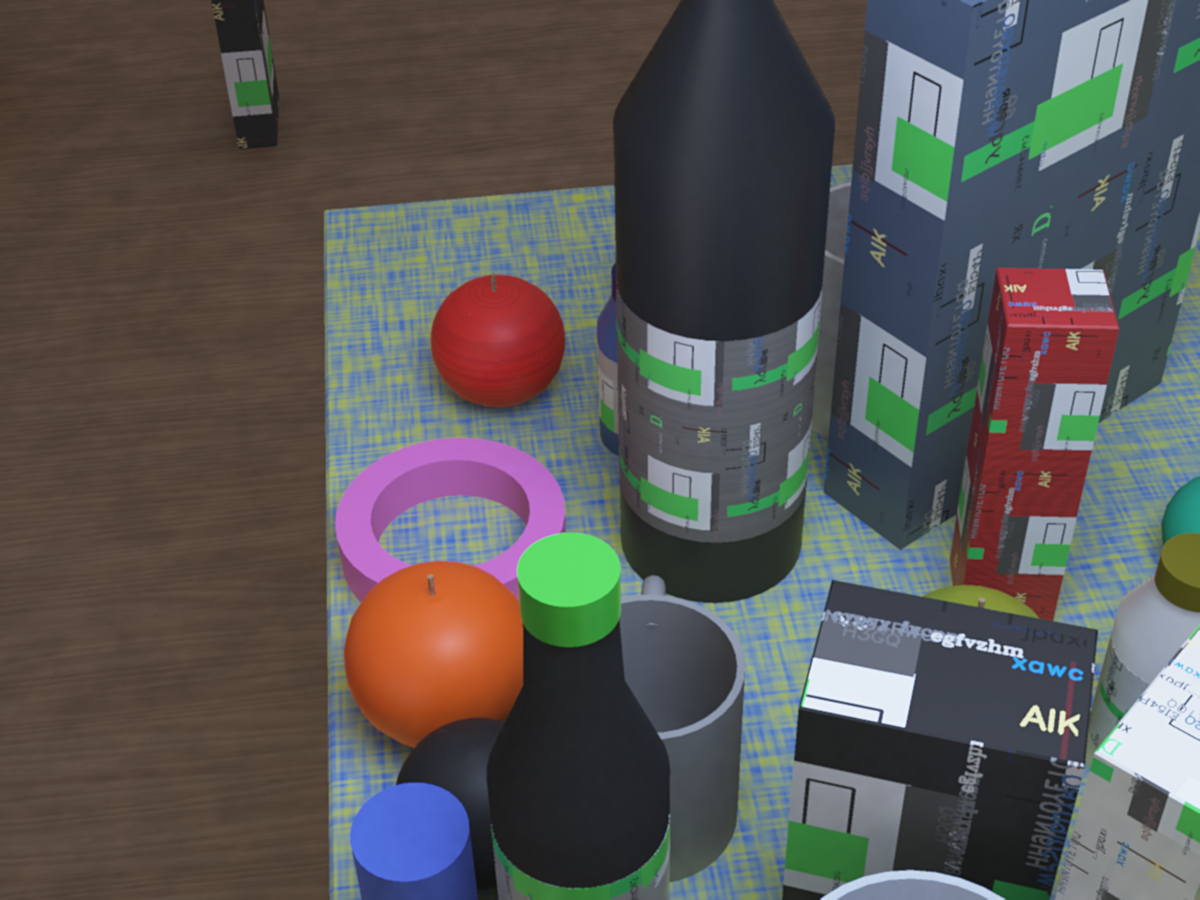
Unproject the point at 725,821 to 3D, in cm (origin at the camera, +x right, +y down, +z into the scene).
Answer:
(5.0, 14.9, 68.5)

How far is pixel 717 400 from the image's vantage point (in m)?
0.72

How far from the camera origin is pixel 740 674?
2.128ft

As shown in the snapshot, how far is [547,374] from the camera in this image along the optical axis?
34.90 inches

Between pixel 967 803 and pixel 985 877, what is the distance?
38 mm

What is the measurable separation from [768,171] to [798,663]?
23.8 centimetres

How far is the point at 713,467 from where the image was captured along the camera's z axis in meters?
0.74

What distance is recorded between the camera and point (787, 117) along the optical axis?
64.8 centimetres

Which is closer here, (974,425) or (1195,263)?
(974,425)

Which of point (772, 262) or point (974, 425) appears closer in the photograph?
point (772, 262)

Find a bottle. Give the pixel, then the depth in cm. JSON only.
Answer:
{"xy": [577, 744], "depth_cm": 52.2}

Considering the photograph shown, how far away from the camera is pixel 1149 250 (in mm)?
826

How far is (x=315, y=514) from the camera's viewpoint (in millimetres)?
1760

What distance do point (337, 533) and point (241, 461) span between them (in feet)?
3.44

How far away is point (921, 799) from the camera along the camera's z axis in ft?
1.82

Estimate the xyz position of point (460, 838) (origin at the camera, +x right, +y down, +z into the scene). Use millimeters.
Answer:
(-49, 136, 599)

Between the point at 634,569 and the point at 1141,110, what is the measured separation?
30.9 cm

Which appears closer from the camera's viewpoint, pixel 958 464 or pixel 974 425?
pixel 974 425
